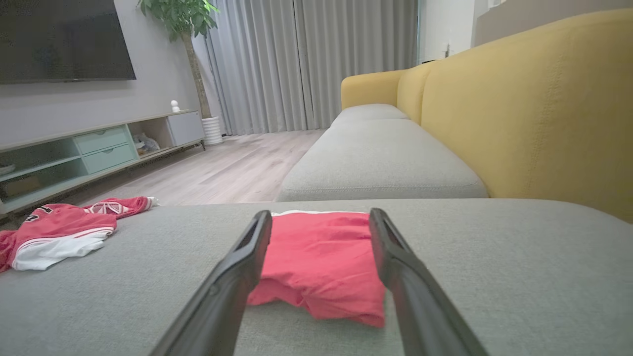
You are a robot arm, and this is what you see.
In terms of distance to the camera, between the spot at pixel (x=531, y=158) and the spot at pixel (x=565, y=245) the larger belongs to the spot at pixel (x=531, y=158).
Depth comparison of the spot at pixel (x=483, y=247) and the spot at pixel (x=350, y=62): the farther is the spot at pixel (x=350, y=62).
Checking the spot at pixel (x=543, y=59) against the spot at pixel (x=251, y=332), the one with less depth is the spot at pixel (x=251, y=332).
In camera coordinates, the spot at pixel (x=145, y=318) has a depth of 10 in.
